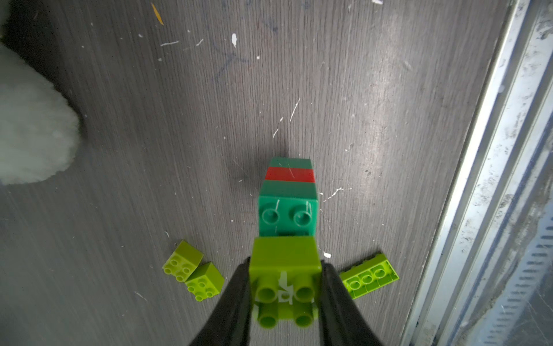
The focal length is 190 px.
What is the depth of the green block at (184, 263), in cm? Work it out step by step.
Physical size ≈ 3.1 cm
Endpoints: (172, 254), (193, 270)
Size in pixels = √((193 − 172)² + (270 − 254)²) = 26 px
Distance from the camera = focal length × physical size ÷ size in pixels = 190 × 3.1 ÷ 26 = 22.7 cm
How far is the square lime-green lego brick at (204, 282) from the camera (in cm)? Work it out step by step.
Physical size ≈ 3.6 cm
Endpoints: (195, 271), (215, 295)
Size in pixels = √((215 − 195)² + (295 − 271)²) = 31 px
Distance from the camera = focal length × physical size ÷ size in pixels = 190 × 3.6 ÷ 31 = 22.1 cm
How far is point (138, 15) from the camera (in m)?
0.160
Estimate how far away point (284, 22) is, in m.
0.156
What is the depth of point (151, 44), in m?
0.166
